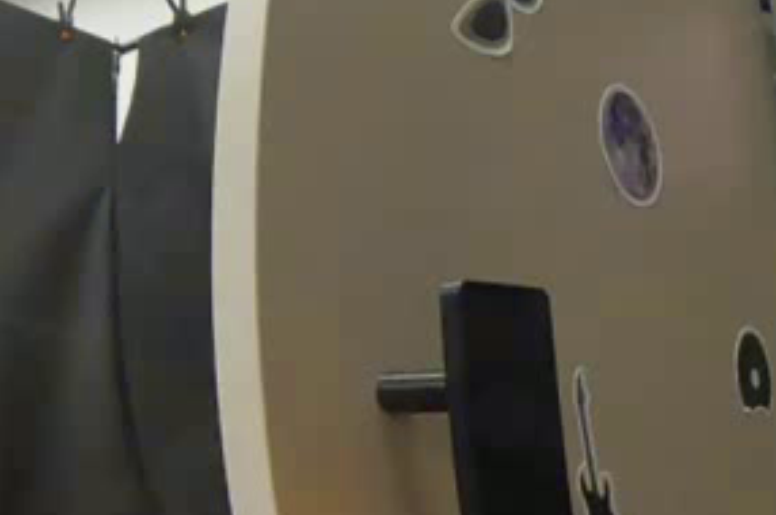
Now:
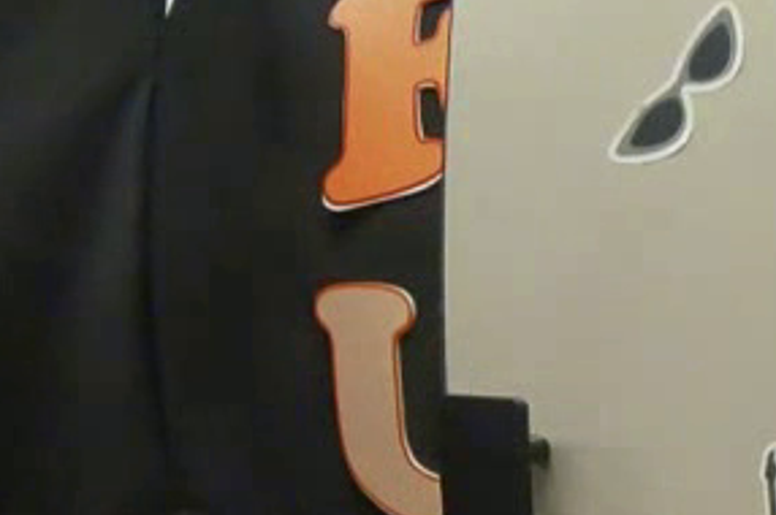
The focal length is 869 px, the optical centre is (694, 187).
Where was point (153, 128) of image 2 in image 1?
[117, 227]
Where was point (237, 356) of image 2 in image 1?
[190, 398]
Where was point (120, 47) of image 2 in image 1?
[85, 164]
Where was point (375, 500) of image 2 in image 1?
hidden
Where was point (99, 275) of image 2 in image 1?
[82, 349]
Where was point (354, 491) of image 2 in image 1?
hidden
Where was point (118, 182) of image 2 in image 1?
[92, 273]
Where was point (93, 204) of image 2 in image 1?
[73, 291]
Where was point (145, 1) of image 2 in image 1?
[100, 126]
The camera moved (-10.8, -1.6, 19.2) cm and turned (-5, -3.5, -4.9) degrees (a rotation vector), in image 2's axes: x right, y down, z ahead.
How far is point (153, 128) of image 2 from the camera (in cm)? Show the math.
Match in image 1: (117, 227)
Lens distortion: too large to triangulate
Depth: about 82.4 cm
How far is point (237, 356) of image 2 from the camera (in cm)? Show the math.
Match in image 1: (190, 398)
Lens distortion: too large to triangulate
Depth: about 81.1 cm
